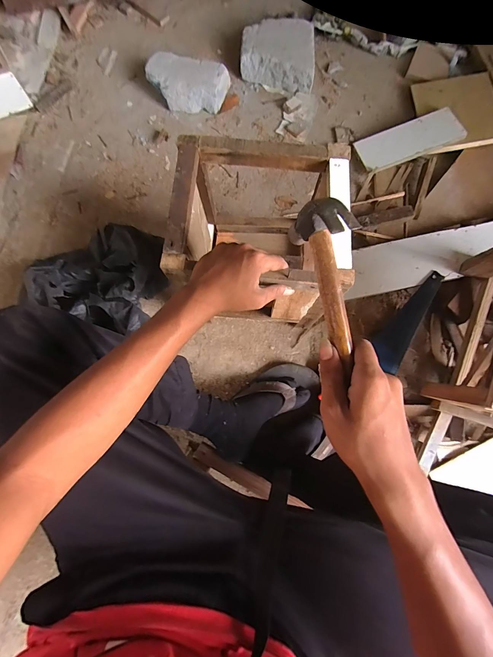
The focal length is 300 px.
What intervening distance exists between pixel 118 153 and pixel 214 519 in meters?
0.908

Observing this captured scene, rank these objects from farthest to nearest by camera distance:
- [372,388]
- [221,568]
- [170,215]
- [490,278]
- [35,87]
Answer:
[35,87] → [490,278] → [170,215] → [221,568] → [372,388]

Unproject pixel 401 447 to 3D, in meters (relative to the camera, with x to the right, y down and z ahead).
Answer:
(0.129, 0.100, 0.254)

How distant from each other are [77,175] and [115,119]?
19.7cm

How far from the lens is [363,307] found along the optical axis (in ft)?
2.437

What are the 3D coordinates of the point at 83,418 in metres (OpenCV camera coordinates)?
(-0.152, 0.084, 0.283)

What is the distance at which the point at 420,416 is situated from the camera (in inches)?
27.67

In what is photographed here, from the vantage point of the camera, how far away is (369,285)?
0.726m

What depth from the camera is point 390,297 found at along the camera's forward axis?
2.439ft

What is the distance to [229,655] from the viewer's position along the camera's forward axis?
302mm

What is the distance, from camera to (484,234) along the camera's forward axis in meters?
0.710

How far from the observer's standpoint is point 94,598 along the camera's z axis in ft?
1.106

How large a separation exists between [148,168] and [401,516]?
36.08 inches

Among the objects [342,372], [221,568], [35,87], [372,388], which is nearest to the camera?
[372,388]

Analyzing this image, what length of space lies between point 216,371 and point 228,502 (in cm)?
37.1

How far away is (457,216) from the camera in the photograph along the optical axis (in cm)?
78.6

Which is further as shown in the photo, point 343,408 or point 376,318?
point 376,318

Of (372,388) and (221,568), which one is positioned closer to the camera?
(372,388)

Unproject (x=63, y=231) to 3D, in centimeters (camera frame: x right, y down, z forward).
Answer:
(-46.3, -24.5, 77.2)

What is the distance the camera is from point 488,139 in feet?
2.590

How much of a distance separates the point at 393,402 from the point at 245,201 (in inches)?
27.16

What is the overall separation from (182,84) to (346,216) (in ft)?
2.699

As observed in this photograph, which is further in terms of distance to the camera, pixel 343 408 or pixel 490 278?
pixel 490 278
